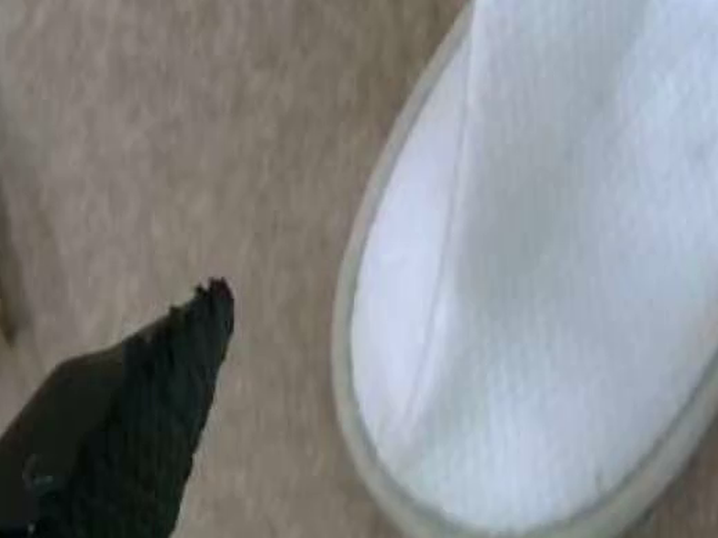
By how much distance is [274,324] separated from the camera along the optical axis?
0.24 metres

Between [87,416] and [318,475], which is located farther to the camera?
[318,475]

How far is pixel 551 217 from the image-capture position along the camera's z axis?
16.1 cm

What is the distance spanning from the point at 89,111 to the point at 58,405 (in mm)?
214

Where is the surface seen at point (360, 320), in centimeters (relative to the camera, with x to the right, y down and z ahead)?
(0.1, 1.1, 19.1)

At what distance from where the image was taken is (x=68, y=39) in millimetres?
298

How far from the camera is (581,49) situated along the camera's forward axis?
158 mm

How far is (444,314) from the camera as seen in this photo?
172mm

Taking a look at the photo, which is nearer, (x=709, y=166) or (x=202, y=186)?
(x=709, y=166)

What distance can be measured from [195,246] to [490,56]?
13.4 cm

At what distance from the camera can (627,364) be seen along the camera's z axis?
154 millimetres

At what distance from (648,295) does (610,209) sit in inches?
0.71

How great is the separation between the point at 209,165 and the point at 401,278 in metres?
0.10

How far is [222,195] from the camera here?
0.25 m

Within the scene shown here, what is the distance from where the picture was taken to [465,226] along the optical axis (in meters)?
0.17

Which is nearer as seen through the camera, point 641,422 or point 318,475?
point 641,422

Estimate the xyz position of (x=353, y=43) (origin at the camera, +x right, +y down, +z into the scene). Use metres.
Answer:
(-0.001, -0.059, 0.239)
